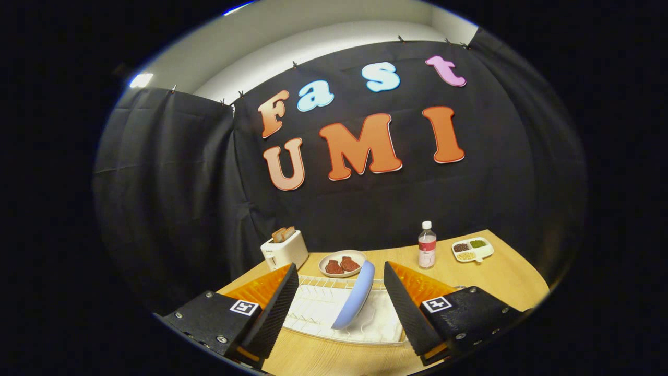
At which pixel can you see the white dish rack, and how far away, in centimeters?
(313, 307), 38.8 centimeters

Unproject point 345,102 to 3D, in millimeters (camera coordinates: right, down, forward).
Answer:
(32, -518, 726)

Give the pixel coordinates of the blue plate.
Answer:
(355,294)

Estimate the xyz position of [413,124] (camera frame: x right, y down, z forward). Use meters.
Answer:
(0.332, -0.359, 0.647)

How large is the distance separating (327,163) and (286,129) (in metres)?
0.34

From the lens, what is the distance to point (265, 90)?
86.1cm

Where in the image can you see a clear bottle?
(426, 245)

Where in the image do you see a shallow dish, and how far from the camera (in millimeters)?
(343, 262), 631 millimeters

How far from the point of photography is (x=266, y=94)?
0.86 metres

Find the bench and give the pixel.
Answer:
[512, 277]

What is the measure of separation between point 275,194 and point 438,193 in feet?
2.77

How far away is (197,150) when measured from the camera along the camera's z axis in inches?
28.40

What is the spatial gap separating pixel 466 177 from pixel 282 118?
1013 mm

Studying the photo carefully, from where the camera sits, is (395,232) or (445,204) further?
(395,232)

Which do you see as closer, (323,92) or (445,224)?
(445,224)

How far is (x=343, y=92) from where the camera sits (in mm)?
718

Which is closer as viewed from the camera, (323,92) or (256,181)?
(323,92)

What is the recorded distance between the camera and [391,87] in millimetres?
643

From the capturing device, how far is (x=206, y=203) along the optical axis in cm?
76.3

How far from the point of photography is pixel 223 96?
1051 mm

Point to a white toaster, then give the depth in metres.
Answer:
(284, 249), 0.572 metres

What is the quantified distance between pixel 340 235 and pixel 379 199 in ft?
0.94

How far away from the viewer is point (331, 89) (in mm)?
732
